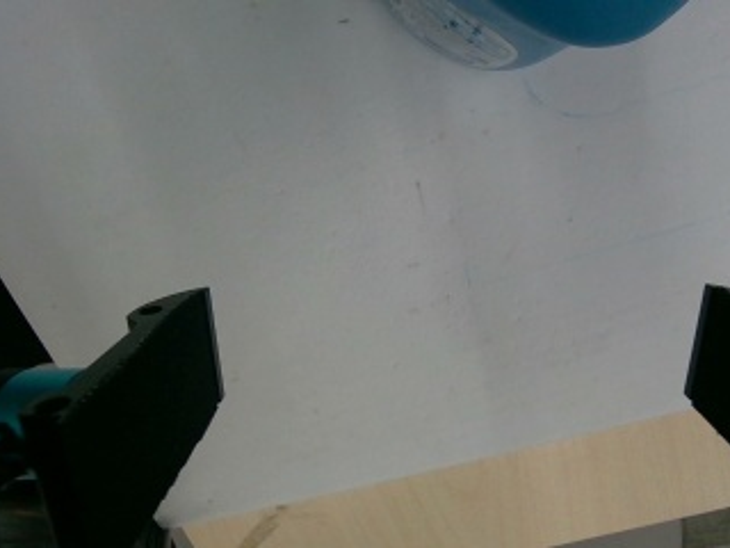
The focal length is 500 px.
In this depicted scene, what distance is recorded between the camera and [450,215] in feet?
0.86

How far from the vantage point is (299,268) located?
10.99 inches

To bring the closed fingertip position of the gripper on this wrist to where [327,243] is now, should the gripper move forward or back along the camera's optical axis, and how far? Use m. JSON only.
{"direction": "forward", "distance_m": 0.161}

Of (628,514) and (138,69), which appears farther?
(628,514)

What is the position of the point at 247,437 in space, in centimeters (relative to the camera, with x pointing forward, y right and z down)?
(32.4, -7.5, 10.5)

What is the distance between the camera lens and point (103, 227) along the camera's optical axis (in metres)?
0.28

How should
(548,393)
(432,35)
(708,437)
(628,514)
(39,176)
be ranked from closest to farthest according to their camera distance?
(432,35), (39,176), (548,393), (708,437), (628,514)

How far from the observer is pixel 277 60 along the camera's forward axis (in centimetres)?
24.1

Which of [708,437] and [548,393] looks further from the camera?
[708,437]

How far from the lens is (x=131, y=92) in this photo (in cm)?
25.0

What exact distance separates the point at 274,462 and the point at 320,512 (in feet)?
0.24

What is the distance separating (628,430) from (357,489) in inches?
7.79

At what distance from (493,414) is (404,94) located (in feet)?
0.65

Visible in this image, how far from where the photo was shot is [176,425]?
0.283 ft

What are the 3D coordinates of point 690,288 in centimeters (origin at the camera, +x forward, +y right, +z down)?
(27.1, 18.7, 0.9)

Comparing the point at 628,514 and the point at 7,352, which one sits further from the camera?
the point at 628,514

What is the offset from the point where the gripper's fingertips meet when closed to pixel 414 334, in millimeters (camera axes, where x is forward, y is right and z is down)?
(179, 13, 29)

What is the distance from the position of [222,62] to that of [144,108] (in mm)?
46

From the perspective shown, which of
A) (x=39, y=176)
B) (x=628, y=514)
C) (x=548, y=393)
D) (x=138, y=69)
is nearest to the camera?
(x=138, y=69)

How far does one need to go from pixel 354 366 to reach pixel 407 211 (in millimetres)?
100

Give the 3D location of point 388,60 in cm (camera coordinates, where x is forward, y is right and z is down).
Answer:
(23.8, 1.2, -10.3)

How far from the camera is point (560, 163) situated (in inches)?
9.85

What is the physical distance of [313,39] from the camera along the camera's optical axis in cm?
23.6

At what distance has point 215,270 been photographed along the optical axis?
0.28m

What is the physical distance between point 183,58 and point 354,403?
0.21 m

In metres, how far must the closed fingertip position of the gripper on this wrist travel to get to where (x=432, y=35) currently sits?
0.16

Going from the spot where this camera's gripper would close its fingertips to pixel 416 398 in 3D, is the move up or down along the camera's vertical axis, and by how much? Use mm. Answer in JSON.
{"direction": "down", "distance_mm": 71}
